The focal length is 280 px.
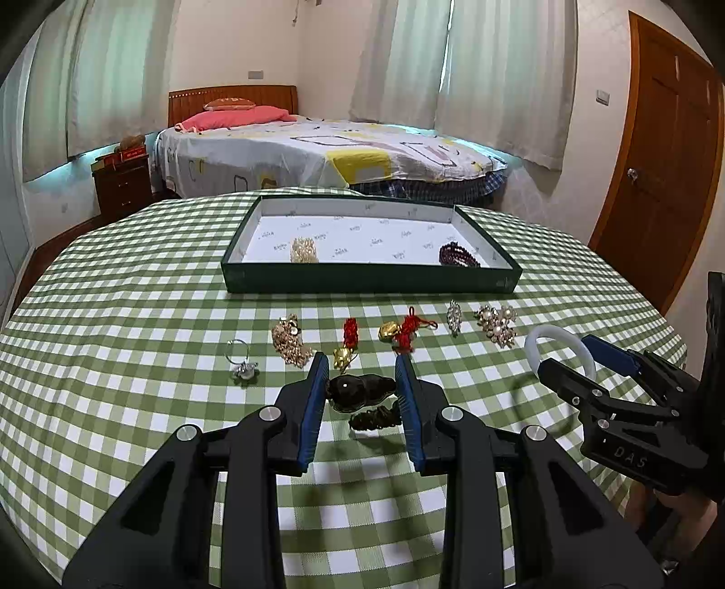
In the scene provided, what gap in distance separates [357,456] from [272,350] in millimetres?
108

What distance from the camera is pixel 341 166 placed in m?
0.611

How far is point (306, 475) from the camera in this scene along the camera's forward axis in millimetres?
136

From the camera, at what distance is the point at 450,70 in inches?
54.13

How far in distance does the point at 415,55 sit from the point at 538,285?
6.602ft

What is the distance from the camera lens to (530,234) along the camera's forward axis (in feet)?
1.711

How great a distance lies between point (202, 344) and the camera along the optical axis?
0.669 ft

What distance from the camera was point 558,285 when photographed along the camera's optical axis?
35.4cm

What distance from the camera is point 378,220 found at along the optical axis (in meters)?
0.441

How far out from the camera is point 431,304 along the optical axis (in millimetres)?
282

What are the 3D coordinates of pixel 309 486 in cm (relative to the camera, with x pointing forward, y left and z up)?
(13.1, 3.1, -11.2)

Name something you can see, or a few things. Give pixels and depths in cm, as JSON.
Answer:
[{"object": "dark pendant", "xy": [360, 391], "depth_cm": 11.3}]

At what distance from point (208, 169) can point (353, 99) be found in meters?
1.591

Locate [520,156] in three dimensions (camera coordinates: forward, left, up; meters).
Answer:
(1.402, -0.991, 0.850)

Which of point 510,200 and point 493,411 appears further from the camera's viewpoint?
point 510,200

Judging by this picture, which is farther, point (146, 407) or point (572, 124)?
point (572, 124)

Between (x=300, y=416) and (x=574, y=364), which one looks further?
(x=574, y=364)

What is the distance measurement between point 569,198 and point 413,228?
1588 millimetres
